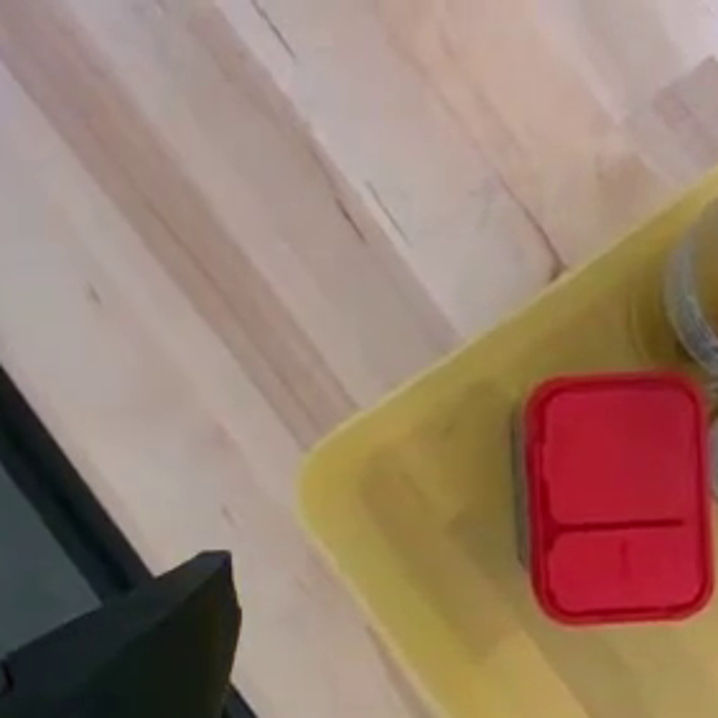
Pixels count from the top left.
**Question:** Width across the red lid, please. Answer in cm.
**Answer:** Around 4.7 cm, I'd say.

**Question:** If I'm looking through this camera, how far away is the red lid in cm?
**Answer:** It's about 21.5 cm away.

